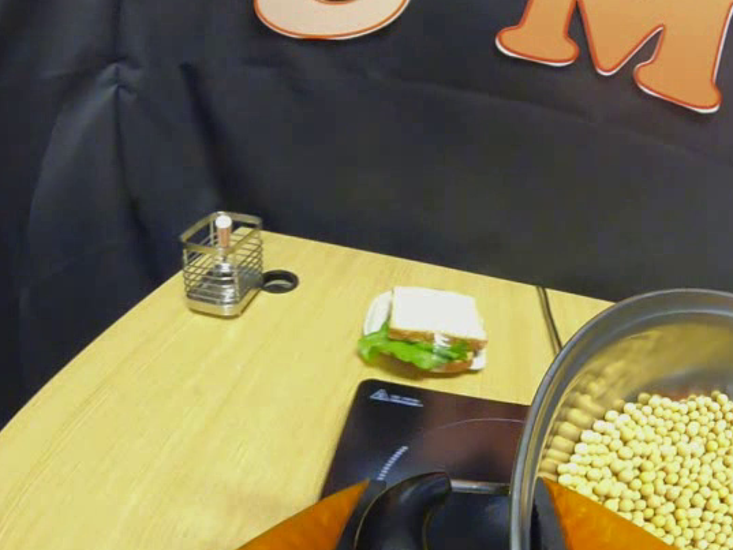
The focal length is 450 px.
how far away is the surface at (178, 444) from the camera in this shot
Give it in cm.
30.6 cm
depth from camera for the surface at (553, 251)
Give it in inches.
25.0 in
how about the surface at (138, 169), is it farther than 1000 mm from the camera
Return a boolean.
false
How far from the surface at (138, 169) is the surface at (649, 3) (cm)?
89.4 cm
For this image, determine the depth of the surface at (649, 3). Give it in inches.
15.4 in
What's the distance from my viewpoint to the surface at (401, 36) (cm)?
53.1 cm
